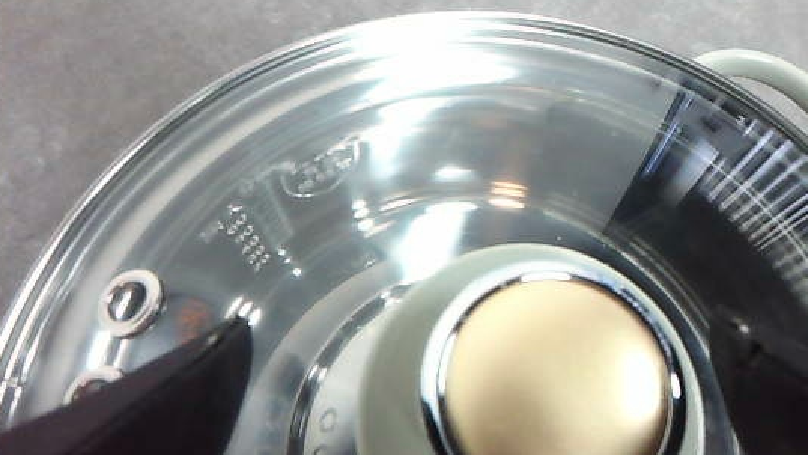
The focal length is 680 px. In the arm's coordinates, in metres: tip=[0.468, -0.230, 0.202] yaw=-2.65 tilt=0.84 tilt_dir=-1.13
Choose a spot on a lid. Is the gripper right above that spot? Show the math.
Lid: pixel (298, 202)
Where the gripper would land: (481, 335)
Error right in the image ~ -0.055 m
Error up in the image ~ 0.061 m
Image right, in the arm's axes = (cos(yaw), sin(yaw)) = (cos(-2.65), sin(-2.65)) = (-0.882, -0.472)
Image up, in the arm's axes = (-sin(yaw), cos(yaw)) = (0.472, -0.882)
Move = error right * image right + error up * image up = -0.055 * (-0.882, -0.472) + 0.061 * (0.472, -0.882) = (0.077, -0.028) m
New position = tip + move = (0.468, -0.230) + (0.077, -0.028) = (0.545, -0.258) m
Distance to move = sqrt(0.077**2 + (-0.028)**2) = 0.082 m
Lined up (within 0.02 m)? 0.082 >= 0.02, so no
